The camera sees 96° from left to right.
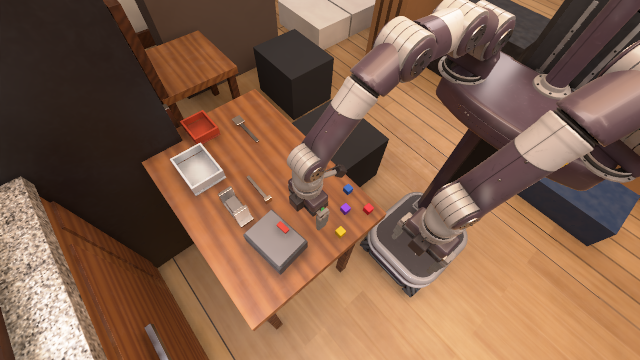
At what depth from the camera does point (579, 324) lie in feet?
5.032

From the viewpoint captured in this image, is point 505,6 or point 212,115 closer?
point 212,115

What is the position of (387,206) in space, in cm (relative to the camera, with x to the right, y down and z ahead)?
(43.4, 17.0, 186.4)

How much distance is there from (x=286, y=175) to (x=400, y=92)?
174.7cm

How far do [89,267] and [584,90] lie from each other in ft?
3.934

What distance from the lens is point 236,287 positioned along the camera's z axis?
850 millimetres

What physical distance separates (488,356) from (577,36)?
1450mm

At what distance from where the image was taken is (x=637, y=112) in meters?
0.324

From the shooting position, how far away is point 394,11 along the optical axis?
214.3cm

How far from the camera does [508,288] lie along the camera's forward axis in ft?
5.311

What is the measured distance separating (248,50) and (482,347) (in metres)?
2.535

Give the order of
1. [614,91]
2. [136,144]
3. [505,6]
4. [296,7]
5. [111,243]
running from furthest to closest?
1. [296,7]
2. [505,6]
3. [111,243]
4. [136,144]
5. [614,91]

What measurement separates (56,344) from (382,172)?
1751mm

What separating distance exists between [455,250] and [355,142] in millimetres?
769

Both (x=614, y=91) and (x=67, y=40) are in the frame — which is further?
(x=67, y=40)

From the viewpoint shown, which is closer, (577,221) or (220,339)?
(220,339)

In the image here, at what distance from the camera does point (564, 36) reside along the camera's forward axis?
70.8 centimetres

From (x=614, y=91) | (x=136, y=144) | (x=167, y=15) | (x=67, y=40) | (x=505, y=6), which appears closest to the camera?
(x=614, y=91)

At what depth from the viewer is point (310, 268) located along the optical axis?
2.908ft

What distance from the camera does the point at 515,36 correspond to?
2035mm

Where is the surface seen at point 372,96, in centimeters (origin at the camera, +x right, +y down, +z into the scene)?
(9.1, -14.4, 50.0)

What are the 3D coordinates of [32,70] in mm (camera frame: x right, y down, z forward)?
(-683, -260, 688)

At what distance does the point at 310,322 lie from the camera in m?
1.493
